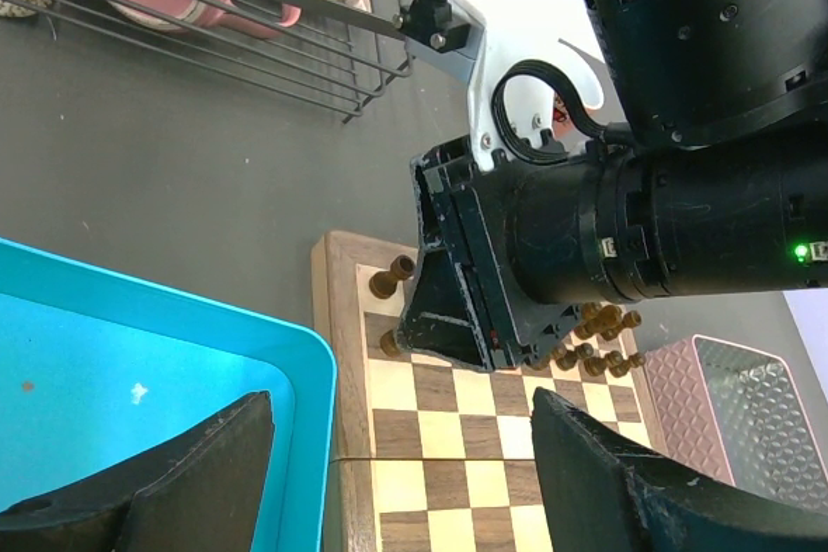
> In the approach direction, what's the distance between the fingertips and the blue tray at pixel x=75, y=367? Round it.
around 0.07 metres
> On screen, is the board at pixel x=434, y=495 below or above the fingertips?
below
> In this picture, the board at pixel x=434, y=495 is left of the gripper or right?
right
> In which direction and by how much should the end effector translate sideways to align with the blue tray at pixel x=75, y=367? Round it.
left by 0.15 metres
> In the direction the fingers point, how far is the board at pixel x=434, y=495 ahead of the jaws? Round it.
around 0.05 metres
